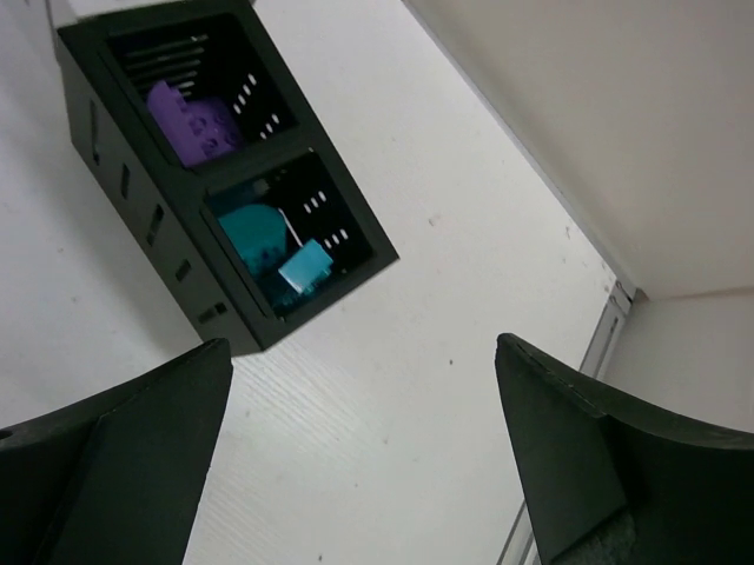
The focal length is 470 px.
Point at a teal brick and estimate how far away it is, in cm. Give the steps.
Pixel: (304, 265)
Edge pixels: (289, 285), (325, 252)
Apparent span = √((325 - 289)² + (285 - 252)²) = 49 px
Real span ≈ 3.0 cm
Depth = focal length × real span / apparent span = 470 × 3.0 / 49 = 28.8 cm
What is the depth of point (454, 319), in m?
0.482
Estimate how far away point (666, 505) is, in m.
0.061
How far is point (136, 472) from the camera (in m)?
0.091
